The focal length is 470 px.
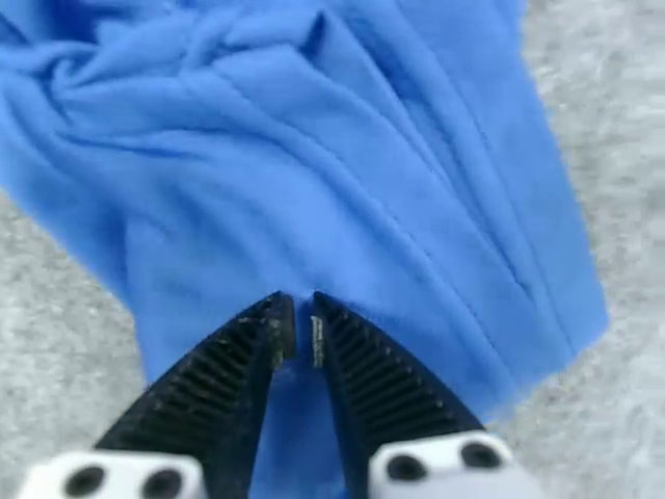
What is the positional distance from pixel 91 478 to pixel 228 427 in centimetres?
2.3

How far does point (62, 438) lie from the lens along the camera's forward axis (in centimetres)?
15.6

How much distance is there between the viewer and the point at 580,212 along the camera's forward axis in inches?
4.89

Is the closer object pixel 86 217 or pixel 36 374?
pixel 86 217

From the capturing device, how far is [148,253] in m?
0.12

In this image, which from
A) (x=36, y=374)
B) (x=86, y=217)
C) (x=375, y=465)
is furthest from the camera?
(x=36, y=374)

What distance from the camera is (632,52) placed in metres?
0.11

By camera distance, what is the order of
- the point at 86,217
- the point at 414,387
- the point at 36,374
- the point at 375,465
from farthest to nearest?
the point at 36,374 > the point at 86,217 > the point at 414,387 > the point at 375,465

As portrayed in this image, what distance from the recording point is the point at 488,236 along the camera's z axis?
0.12 metres

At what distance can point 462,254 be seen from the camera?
0.12 m

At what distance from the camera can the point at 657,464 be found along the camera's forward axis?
170 millimetres

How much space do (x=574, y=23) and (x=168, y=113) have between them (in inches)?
3.71

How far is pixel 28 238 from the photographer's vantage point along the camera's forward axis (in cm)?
12.7

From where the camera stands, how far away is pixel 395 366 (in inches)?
3.98

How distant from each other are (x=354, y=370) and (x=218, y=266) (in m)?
0.05

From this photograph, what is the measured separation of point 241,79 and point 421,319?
74 mm

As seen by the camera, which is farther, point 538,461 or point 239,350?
point 538,461

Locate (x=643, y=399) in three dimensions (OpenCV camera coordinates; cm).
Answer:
(10.3, 5.1, 15.3)

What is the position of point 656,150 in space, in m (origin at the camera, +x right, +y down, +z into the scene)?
(0.084, -0.024, 0.120)

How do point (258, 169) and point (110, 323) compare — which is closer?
point (258, 169)

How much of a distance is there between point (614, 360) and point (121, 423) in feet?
0.46

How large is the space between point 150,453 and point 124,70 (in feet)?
0.26

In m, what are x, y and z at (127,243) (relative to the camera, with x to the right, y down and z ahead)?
(-0.051, 0.000, 0.122)
